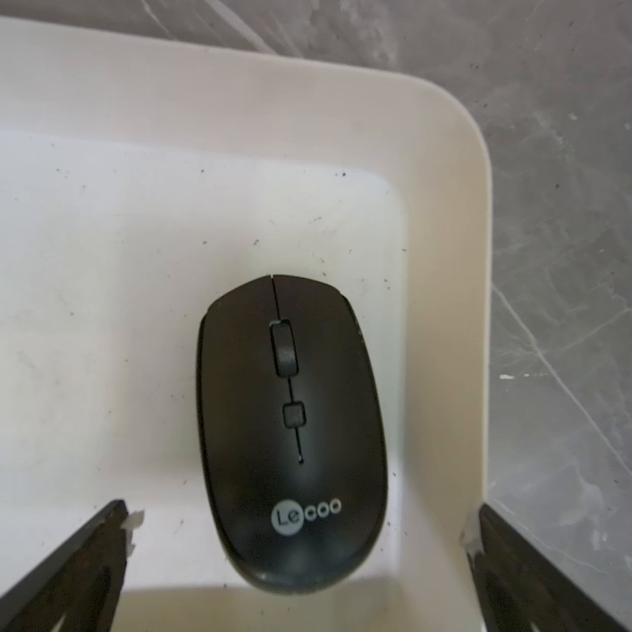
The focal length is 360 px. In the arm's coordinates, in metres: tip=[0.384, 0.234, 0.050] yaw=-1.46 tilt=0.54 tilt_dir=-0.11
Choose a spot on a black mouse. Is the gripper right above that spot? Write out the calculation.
Black mouse: pixel (293, 448)
Going straight down, the gripper lands at: (286, 512)
Gap right in the picture ≈ 0.003 m
Gap up in the picture ≈ 0.015 m
Picture right, in the arm's axes = (cos(yaw), sin(yaw)) = (cos(-1.46), sin(-1.46)) = (0.111, -0.994)
Picture up, in the arm's axes = (-sin(yaw), cos(yaw)) = (0.994, 0.111)
Move = gap right × picture right + gap up × picture up = 0.003 × (0.111, -0.994) + 0.015 × (0.994, 0.111) = (0.015, -0.001) m
Target = tip + move = (0.384, 0.234) + (0.015, -0.001) = (0.399, 0.233) m
Distance to move = √(0.015² + (-0.001)²) = 0.015 m
Lined up (within 0.02 m)? 0.015 < 0.02, so yes
